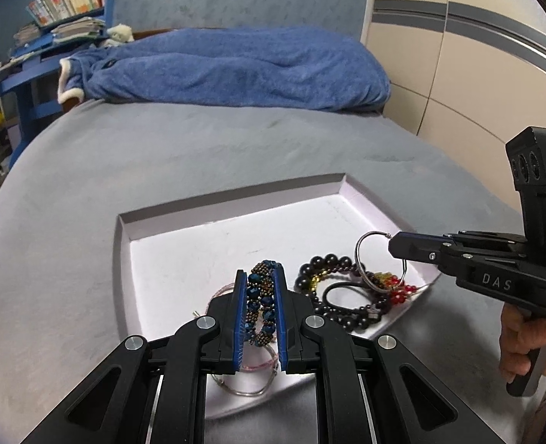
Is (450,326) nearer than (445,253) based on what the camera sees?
No

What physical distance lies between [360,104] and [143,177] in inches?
34.95

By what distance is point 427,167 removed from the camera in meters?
0.537

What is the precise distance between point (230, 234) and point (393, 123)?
97.0 centimetres

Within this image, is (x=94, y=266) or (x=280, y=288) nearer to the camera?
(x=280, y=288)

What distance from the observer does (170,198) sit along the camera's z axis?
0.284m

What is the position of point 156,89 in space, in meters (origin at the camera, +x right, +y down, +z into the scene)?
(-0.410, -0.473, 0.673)

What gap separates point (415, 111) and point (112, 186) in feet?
5.641

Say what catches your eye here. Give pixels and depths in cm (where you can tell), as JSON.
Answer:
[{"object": "grey bed", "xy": [70, 196], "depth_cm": 25.0}, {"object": "blue blanket", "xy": [231, 69], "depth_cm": 72.8}, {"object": "blue beaded bracelet", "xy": [260, 303]}, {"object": "flat grey tray", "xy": [123, 269], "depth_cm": 17.0}]

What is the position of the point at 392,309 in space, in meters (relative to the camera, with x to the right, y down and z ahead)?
(0.113, 0.082, 0.191)

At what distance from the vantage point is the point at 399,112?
1.405 meters

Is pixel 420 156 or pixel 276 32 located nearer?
pixel 420 156

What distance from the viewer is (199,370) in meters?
0.061

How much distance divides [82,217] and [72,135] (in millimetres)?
348

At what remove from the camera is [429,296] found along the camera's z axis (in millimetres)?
215

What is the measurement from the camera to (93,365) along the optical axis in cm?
11.4

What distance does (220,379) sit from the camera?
0.135 meters

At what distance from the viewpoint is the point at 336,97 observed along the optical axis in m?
0.823
